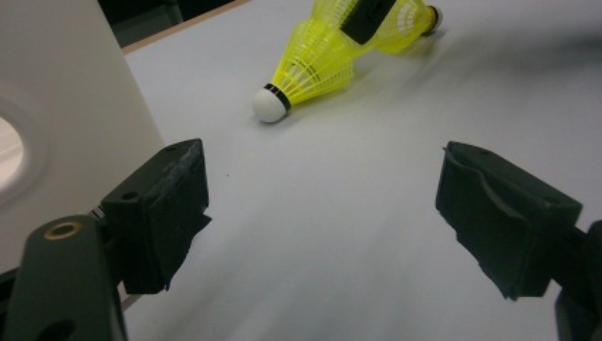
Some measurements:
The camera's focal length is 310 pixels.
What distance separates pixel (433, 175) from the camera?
18.7 cm

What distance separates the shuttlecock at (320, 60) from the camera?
24.7 cm

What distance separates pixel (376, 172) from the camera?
19.4 cm

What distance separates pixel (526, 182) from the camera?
7.4 cm

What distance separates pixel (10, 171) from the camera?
9.4 cm

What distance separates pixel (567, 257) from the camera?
6.5 cm

